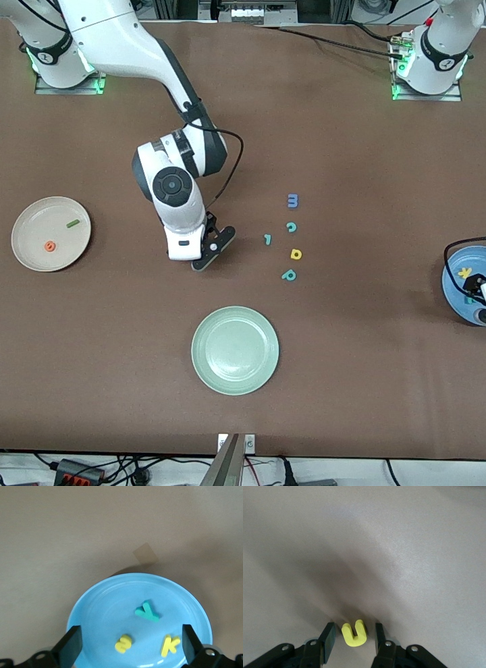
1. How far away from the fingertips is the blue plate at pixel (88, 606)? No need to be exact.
about 10 cm
